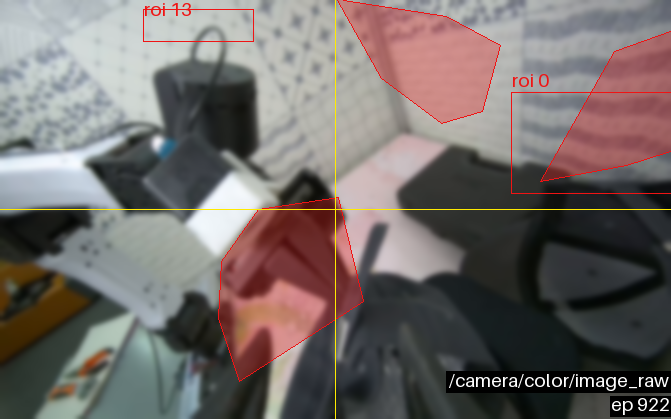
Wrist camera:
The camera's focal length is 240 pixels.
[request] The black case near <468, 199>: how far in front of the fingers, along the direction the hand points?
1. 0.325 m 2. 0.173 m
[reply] 1.
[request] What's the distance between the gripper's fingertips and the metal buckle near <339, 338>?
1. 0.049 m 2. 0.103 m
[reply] 1.
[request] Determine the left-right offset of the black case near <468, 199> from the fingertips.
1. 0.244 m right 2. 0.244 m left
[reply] 1.
